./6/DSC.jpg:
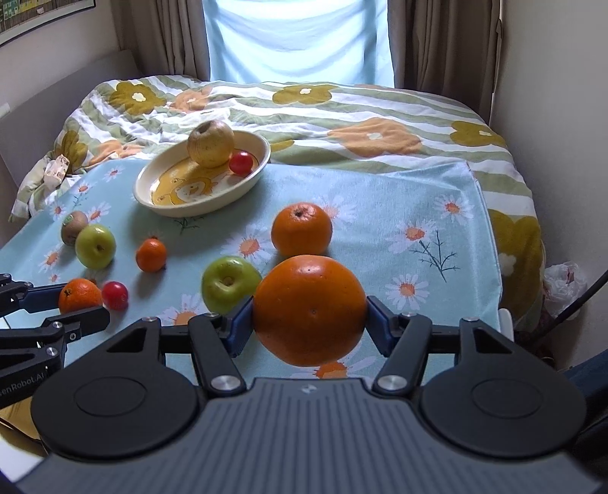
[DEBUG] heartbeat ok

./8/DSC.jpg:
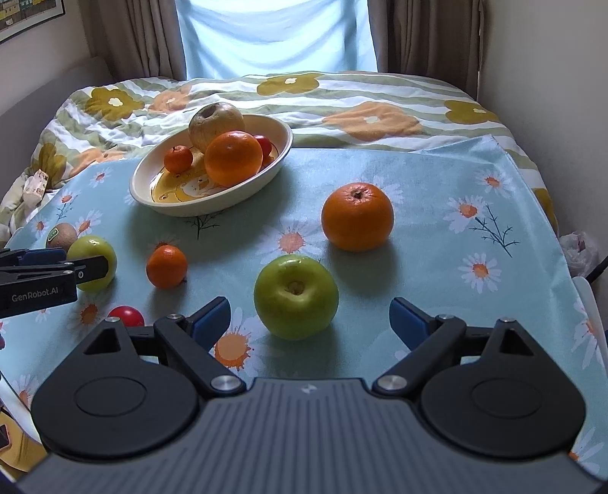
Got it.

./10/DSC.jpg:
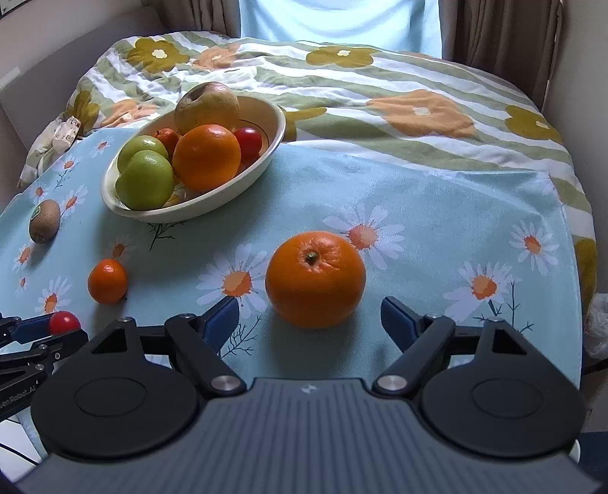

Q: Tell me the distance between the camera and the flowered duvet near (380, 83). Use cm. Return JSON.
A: {"result_cm": 74.8}
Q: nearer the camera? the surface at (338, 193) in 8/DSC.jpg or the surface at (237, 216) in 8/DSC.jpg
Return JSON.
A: {"result": "surface at (338, 193) in 8/DSC.jpg"}
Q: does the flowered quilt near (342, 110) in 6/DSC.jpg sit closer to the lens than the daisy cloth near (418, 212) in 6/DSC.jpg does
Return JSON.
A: {"result": false}
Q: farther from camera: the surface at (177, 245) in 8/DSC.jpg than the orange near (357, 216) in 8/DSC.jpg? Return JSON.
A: {"result": true}
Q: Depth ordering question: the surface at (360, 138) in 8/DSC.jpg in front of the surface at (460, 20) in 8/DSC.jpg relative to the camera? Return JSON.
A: {"result": true}
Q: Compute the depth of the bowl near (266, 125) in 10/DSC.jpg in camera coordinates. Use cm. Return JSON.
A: {"result_cm": 27.6}
